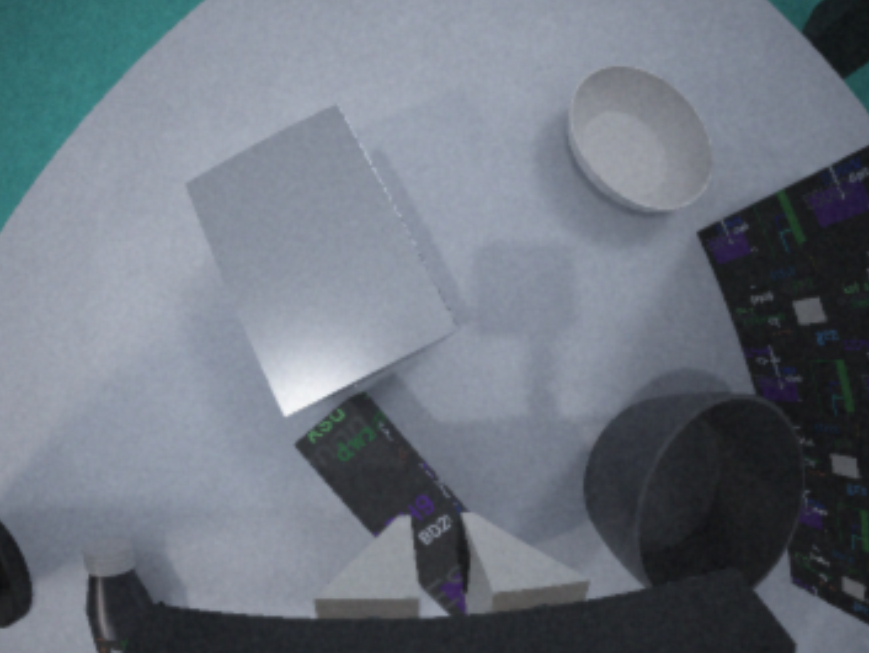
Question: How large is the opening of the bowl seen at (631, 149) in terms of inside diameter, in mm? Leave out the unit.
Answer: 86

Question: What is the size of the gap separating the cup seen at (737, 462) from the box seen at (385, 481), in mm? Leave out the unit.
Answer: 47

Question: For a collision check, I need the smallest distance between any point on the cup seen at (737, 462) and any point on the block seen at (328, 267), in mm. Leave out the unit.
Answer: 92

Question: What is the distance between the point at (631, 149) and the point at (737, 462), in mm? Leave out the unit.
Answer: 188

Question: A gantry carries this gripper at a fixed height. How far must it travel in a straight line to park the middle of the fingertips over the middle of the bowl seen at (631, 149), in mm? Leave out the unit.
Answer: 212

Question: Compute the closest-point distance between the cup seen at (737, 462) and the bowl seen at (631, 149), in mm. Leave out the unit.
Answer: 93

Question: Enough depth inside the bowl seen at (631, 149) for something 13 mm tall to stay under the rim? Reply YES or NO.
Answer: YES

